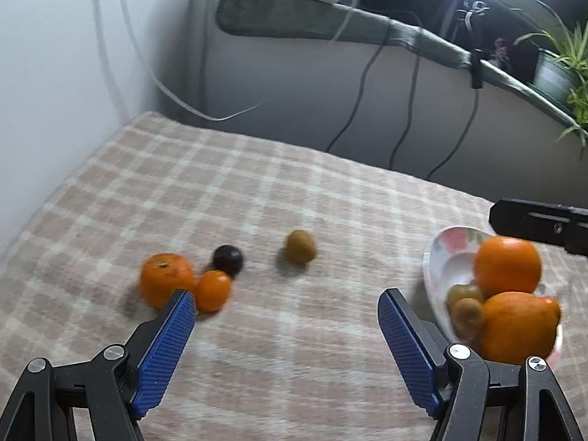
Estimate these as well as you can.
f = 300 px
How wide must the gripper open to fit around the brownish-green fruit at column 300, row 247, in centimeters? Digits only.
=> 2.8
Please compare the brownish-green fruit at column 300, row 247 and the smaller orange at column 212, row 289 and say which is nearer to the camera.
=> smaller orange
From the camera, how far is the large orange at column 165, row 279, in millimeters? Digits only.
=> 171
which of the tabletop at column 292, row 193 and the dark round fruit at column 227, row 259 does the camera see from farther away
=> tabletop
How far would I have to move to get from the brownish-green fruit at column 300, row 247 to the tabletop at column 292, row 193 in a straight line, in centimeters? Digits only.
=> 8.7
